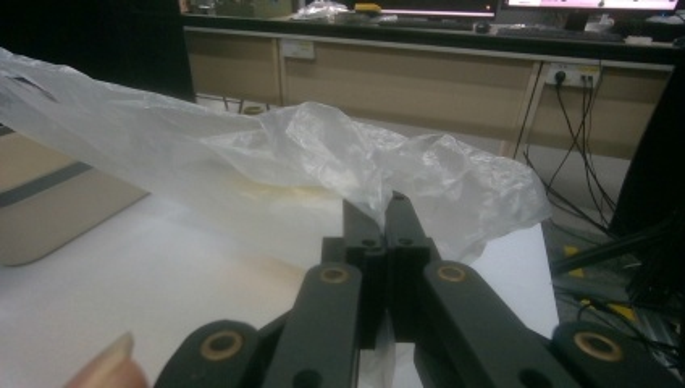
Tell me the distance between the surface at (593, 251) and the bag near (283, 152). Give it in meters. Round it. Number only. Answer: 1.4
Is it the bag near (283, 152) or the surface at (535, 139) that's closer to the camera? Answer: bag near (283, 152)
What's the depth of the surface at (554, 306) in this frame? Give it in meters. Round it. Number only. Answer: 0.3
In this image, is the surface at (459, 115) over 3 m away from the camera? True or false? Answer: false
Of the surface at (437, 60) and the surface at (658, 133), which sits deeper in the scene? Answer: surface at (437, 60)
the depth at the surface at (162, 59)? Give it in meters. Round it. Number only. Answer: 1.4
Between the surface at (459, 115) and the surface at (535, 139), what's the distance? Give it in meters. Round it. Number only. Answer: 0.3
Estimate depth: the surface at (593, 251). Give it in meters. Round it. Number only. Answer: 1.2
